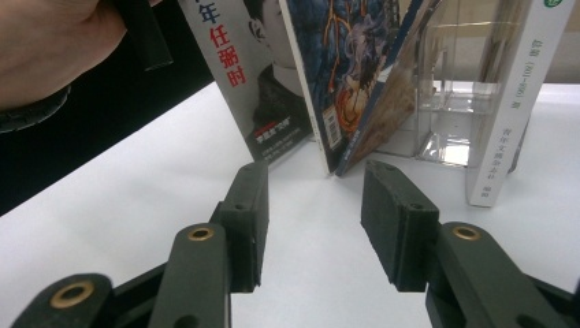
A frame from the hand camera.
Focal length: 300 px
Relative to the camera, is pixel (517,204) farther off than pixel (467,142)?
Nope.
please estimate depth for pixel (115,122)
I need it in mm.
1231mm.
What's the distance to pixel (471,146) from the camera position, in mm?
269mm.
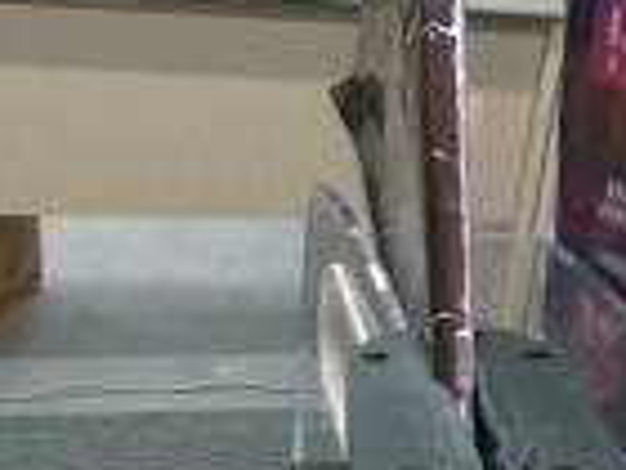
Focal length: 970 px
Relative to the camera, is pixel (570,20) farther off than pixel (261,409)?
Nope.
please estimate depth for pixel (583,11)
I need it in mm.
283mm.
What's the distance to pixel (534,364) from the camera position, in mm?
104mm.
